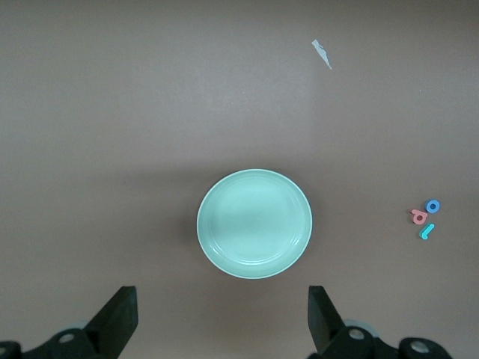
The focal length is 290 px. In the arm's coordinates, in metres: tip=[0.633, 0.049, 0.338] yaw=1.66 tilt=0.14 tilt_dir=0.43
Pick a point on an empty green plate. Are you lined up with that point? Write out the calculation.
Empty green plate: pixel (254, 224)
Where the gripper would land: (226, 178)
Gap right in the image ≈ 0.048 m
Gap up in the image ≈ -0.089 m
Image right, in the arm's axes = (cos(yaw), sin(yaw)) = (cos(1.66), sin(1.66)) = (-0.089, 0.996)
Image up, in the arm's axes = (-sin(yaw), cos(yaw)) = (-0.996, -0.089)
Move = gap right × image right + gap up × image up = 0.048 × (-0.089, 0.996) + (-0.089) × (-0.996, -0.089) = (0.084, 0.056) m
New position = tip + move = (0.633, 0.049) + (0.084, 0.056) = (0.717, 0.105) m
Length of the move = √(0.084² + 0.056²) = 0.101 m
Lined up (within 0.02 m)? 0.101 ≥ 0.02, so no
